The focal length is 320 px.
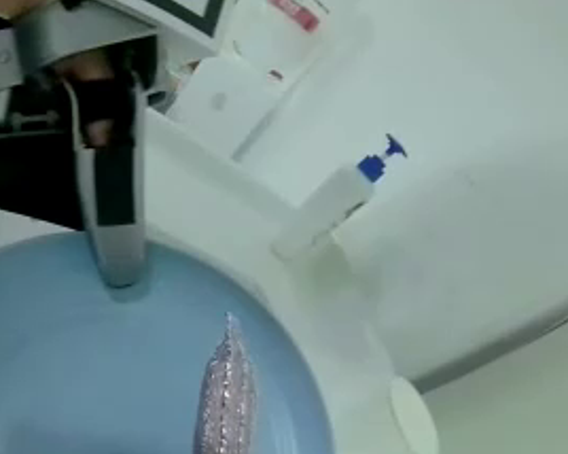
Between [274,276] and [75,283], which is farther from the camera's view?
[274,276]

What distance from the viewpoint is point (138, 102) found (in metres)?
0.139

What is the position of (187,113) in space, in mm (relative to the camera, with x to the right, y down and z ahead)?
(-326, -413, 1132)

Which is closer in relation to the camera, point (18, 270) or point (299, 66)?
point (18, 270)

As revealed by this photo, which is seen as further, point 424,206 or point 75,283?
point 424,206

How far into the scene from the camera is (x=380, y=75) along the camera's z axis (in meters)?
0.756

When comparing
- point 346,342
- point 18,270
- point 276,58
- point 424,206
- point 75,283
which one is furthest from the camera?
point 276,58

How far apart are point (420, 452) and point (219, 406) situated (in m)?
0.187

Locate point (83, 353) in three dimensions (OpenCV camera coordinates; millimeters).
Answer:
(-103, 61, 135)

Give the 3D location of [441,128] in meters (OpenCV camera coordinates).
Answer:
(0.243, -0.159, 0.502)

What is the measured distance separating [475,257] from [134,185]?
344 millimetres

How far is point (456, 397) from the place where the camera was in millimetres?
380

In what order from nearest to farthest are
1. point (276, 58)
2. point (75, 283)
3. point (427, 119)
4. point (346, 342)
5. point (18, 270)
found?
point (18, 270), point (75, 283), point (346, 342), point (427, 119), point (276, 58)

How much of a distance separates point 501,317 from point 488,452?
0.172 m

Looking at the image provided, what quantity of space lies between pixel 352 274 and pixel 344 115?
0.475 m

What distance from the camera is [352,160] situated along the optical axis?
64.2cm

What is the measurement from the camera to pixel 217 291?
19.1 centimetres

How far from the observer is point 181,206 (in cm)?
35.2

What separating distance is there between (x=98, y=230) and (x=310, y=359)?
0.245 metres

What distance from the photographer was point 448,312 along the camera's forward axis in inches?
14.29

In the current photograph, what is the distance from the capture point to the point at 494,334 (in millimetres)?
396

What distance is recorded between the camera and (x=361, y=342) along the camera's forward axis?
1.145 feet

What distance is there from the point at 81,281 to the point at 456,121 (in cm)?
53.1
